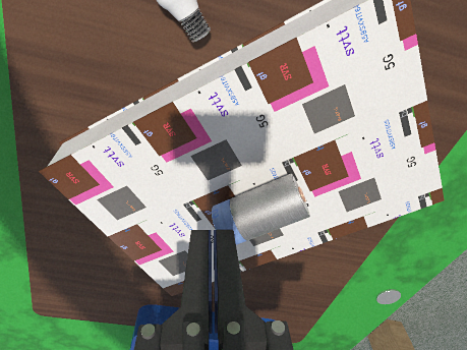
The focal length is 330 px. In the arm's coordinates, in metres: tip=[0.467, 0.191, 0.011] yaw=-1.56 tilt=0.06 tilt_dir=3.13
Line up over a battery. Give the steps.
Battery: at (261, 210)
Going straight down, the gripper lands at: (211, 189)
Gap right in the image ≈ 0.027 m
Gap up in the image ≈ 0.004 m
Image right, in the arm's axes = (cos(yaw), sin(yaw)) = (cos(-1.56), sin(-1.56)) = (0.011, -1.000)
Image up, in the arm's axes = (-sin(yaw), cos(yaw)) = (1.000, 0.011)
Move = gap right * image right + gap up * image up = 0.027 * (0.011, -1.000) + 0.004 * (1.000, 0.011) = (0.004, -0.027) m
Target = tip + move = (0.467, 0.191) + (0.004, -0.027) = (0.471, 0.164) m
Distance to move = sqrt(0.004^2 + (-0.027)^2) = 0.027 m
Lined up to begin with (within 0.02 m)? 0.027 >= 0.02, so no
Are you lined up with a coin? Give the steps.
Coin: at (388, 296)
Going straight down, the gripper lands at: (211, 189)
Gap right in the image ≈ 0.170 m
Gap up in the image ≈ -0.164 m
Image right, in the arm's axes = (cos(yaw), sin(yaw)) = (cos(-1.56), sin(-1.56)) = (0.011, -1.000)
Image up, in the arm's axes = (-sin(yaw), cos(yaw)) = (1.000, 0.011)
Move = gap right * image right + gap up * image up = 0.170 * (0.011, -1.000) + (-0.164) * (1.000, 0.011) = (-0.162, -0.172) m
Target = tip + move = (0.467, 0.191) + (-0.162, -0.172) = (0.305, 0.019) m
Distance to move = sqrt((-0.162)^2 + (-0.172)^2) = 0.236 m
Lined up (within 0.02 m)? 0.236 >= 0.02, so no
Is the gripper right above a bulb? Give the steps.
Bulb: at (182, 7)
Going straight down, the gripper lands at: (211, 189)
Gap right in the image ≈ -0.012 m
Gap up in the image ≈ 0.096 m
Image right, in the arm's axes = (cos(yaw), sin(yaw)) = (cos(-1.56), sin(-1.56)) = (0.011, -1.000)
Image up, in the arm's axes = (-sin(yaw), cos(yaw)) = (1.000, 0.011)
Move = gap right * image right + gap up * image up = -0.012 * (0.011, -1.000) + 0.096 * (1.000, 0.011) = (0.096, 0.013) m
Target = tip + move = (0.467, 0.191) + (0.096, 0.013) = (0.563, 0.204) m
Distance to move = sqrt(0.096^2 + 0.013^2) = 0.097 m
Lined up (within 0.02 m)? 0.097 >= 0.02, so no
